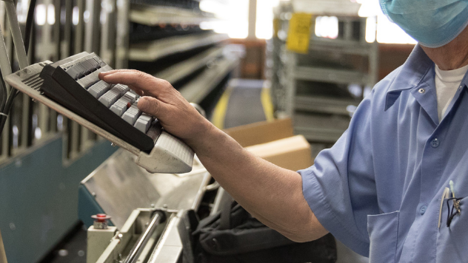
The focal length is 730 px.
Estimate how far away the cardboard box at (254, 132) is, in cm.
394.3
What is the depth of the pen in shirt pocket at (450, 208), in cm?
131.2
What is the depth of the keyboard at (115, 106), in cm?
118.3
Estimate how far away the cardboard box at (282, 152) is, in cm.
320.9
